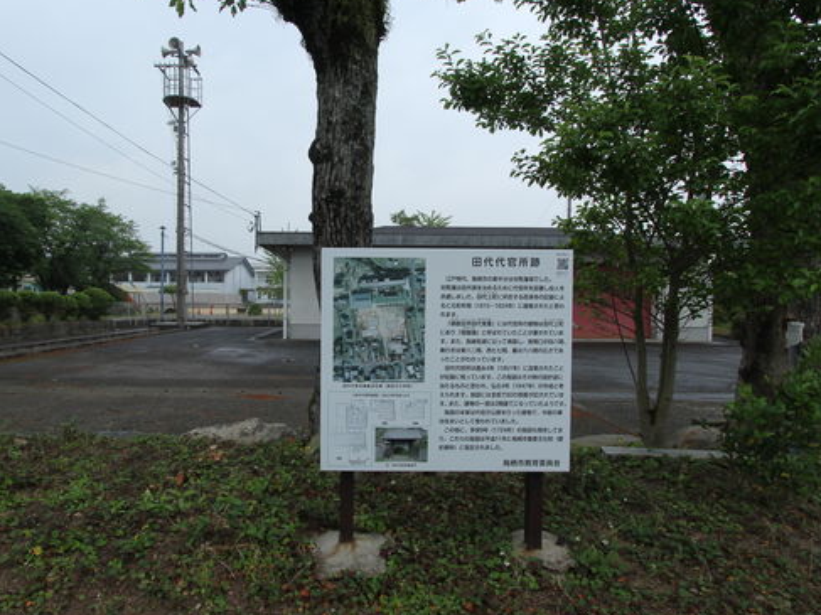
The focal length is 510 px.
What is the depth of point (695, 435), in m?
4.117
